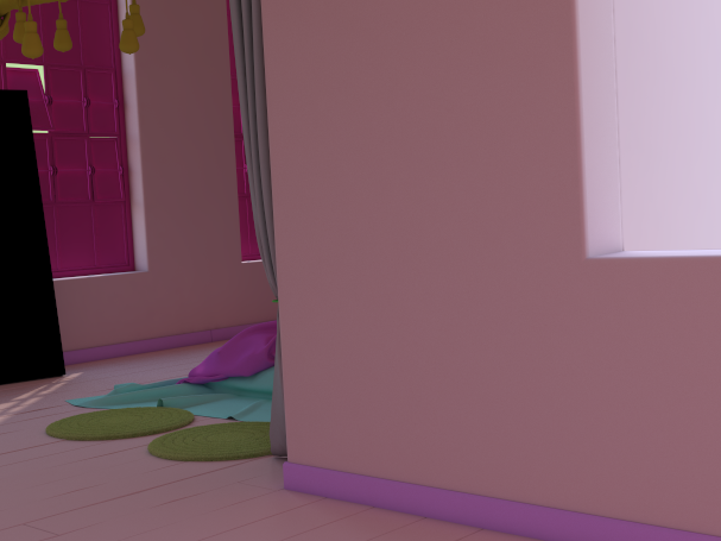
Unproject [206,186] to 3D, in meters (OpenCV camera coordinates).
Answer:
(-1.43, -0.78, 9.73)

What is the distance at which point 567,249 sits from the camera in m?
3.33

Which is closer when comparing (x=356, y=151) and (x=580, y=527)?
(x=580, y=527)

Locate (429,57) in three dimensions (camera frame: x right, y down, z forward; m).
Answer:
(0.24, -0.73, 3.64)

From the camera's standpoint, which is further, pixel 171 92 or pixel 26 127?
pixel 171 92

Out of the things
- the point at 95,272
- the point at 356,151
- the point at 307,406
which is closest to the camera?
the point at 356,151

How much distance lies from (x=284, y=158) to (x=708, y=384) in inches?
74.1

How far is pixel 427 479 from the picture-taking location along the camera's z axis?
379cm

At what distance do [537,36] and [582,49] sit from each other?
16 cm

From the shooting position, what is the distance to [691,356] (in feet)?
10.1

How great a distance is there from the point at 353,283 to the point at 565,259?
3.04ft

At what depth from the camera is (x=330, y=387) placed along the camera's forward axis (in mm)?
4086

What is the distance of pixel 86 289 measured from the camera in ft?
28.8

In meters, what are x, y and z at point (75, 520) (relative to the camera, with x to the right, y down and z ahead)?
(-1.08, 0.95, 3.99)

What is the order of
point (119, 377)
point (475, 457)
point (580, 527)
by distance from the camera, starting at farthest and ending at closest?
point (119, 377)
point (475, 457)
point (580, 527)

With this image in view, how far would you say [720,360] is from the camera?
302 cm

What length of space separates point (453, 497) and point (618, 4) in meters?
1.79

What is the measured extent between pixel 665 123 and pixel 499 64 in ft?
2.58

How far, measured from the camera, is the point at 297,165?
4117mm

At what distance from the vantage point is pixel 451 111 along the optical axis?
3596 millimetres

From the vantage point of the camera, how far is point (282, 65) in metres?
4.13

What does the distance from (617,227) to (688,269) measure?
1.35ft

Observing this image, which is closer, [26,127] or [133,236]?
[26,127]
